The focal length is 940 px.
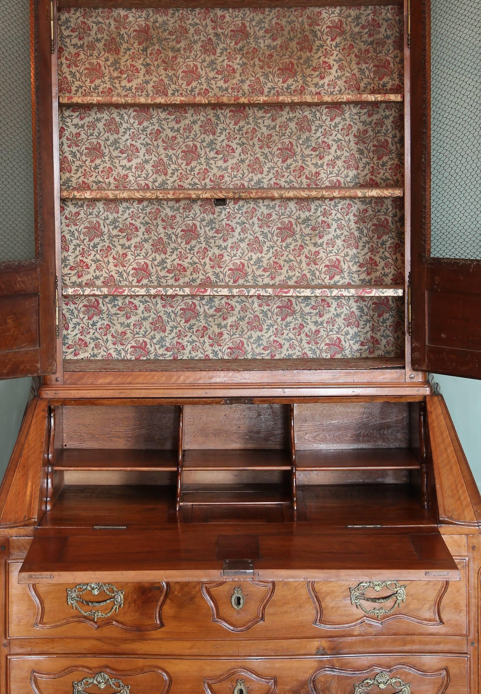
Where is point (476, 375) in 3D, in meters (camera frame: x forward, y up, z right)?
(2.47, -0.07, 0.62)

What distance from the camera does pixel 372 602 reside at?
2.35 meters

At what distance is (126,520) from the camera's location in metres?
2.53

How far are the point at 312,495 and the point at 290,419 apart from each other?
0.77 feet

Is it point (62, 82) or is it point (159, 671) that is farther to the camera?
point (62, 82)

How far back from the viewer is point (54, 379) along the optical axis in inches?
104

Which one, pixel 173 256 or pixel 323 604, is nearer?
pixel 323 604

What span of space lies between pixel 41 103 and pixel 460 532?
160 cm

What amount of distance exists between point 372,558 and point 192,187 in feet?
4.07

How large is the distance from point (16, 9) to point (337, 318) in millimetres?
1293

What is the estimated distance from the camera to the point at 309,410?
115 inches

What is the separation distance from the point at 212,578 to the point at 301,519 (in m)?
0.34

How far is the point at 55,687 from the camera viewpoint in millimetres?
2384

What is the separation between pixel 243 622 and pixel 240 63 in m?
1.62

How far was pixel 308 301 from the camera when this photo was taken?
296 cm

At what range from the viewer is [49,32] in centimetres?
257

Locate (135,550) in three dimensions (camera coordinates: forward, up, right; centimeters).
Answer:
(235, -51, -26)

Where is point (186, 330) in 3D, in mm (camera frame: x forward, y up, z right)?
(2948, 53, -170)

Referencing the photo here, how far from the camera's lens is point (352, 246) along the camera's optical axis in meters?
2.92

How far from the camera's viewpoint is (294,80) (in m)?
2.84
